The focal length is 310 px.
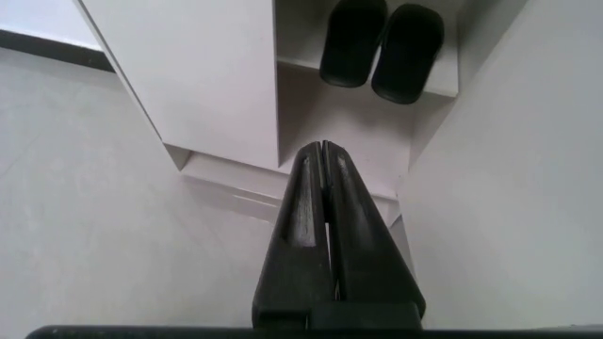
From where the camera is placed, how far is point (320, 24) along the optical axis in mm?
501

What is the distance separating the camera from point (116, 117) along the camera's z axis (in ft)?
2.741

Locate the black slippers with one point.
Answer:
(406,58)

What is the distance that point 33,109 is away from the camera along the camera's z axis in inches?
33.74

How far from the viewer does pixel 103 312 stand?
0.653m
